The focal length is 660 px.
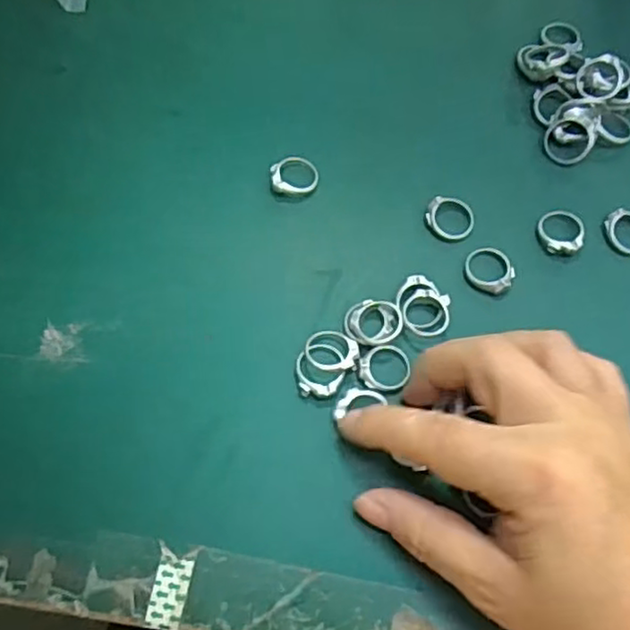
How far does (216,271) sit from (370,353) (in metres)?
0.075

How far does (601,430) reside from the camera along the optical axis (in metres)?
0.221

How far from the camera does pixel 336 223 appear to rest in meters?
0.298

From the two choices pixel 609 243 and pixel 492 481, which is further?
pixel 609 243

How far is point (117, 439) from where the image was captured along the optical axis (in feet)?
0.858

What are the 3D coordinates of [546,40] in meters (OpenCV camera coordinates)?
(0.116, -0.138, 0.334)

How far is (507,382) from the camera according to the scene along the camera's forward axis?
0.740 feet

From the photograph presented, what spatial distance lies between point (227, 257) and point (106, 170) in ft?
0.234

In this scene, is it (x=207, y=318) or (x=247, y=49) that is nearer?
(x=207, y=318)

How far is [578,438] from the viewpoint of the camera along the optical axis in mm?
213

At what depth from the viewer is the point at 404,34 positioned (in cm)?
34.1

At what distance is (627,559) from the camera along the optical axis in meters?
0.196

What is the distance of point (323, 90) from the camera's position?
32.7 centimetres

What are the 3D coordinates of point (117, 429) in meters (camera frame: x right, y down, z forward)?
(-0.078, 0.046, 0.263)

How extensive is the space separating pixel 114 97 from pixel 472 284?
0.189 metres

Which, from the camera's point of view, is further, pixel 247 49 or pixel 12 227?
pixel 247 49

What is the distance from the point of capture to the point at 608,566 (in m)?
0.196

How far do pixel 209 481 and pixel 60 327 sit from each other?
0.296ft

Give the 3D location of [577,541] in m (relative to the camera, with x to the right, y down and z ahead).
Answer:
(0.078, 0.068, 0.198)

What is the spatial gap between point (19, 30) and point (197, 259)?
0.517ft

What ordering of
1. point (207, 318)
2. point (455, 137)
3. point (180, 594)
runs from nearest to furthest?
point (180, 594) < point (207, 318) < point (455, 137)

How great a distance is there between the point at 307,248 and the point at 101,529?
0.140 m

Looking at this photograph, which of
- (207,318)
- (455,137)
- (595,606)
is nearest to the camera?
(595,606)
